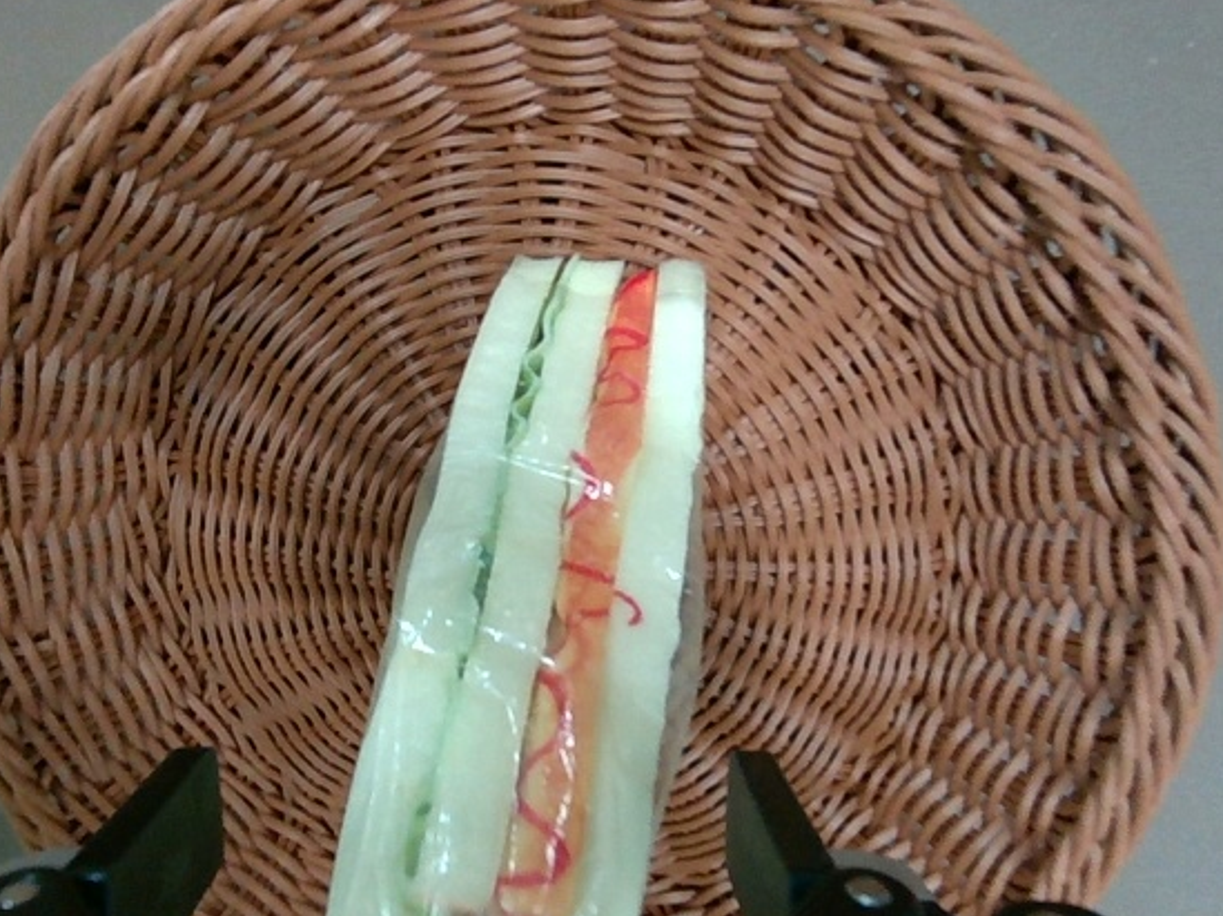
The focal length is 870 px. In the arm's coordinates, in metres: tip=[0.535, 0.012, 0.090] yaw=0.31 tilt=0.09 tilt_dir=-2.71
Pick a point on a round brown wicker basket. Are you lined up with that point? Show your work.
Round brown wicker basket: at (161, 386)
Going straight down, the gripper lands at: (481, 763)
Gap right in the image ≈ -0.098 m
Gap up in the image ≈ 0.066 m
Image right, in the arm's axes = (cos(yaw), sin(yaw)) = (cos(0.31), sin(0.31)) = (0.952, 0.305)
Image up, in the arm's axes = (-sin(yaw), cos(yaw)) = (-0.305, 0.952)
Move = gap right × image right + gap up × image up = -0.098 × (0.952, 0.305) + 0.066 × (-0.305, 0.952) = (-0.113, 0.033) m
Goal = tip + move = (0.535, 0.012) + (-0.113, 0.033) = (0.422, 0.045) m
Distance to move = √((-0.113)² + 0.033²) = 0.118 m
Lined up (within 0.02 m)? 0.118 ≥ 0.02, so no
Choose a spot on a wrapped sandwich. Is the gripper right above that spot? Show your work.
Wrapped sandwich: at (529, 631)
Going straight down, the gripper lands at: (481, 763)
Gap right in the image ≈ 0.011 m
Gap up in the image ≈ 0.031 m
Image right, in the arm's axes = (cos(yaw), sin(yaw)) = (cos(0.31), sin(0.31)) = (0.952, 0.305)
Image up, in the arm's axes = (-sin(yaw), cos(yaw)) = (-0.305, 0.952)
Move = gap right × image right + gap up × image up = 0.011 × (0.952, 0.305) + 0.031 × (-0.305, 0.952) = (0.001, 0.033) m
Goal = tip + move = (0.535, 0.012) + (0.001, 0.033) = (0.536, 0.045) m
Distance to move = √(0.001² + 0.033²) = 0.033 m
Lined up (within 0.02 m)? 0.033 ≥ 0.02, so no
